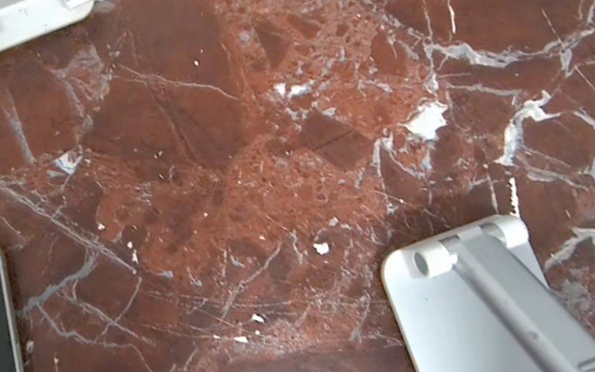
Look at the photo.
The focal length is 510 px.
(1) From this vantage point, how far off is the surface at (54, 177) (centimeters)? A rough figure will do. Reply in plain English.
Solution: That's 22 centimetres.
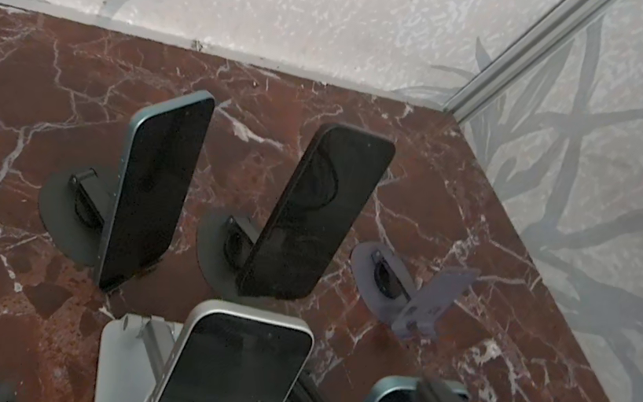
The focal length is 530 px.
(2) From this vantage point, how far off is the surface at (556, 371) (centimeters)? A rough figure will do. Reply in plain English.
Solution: That's 70 centimetres.
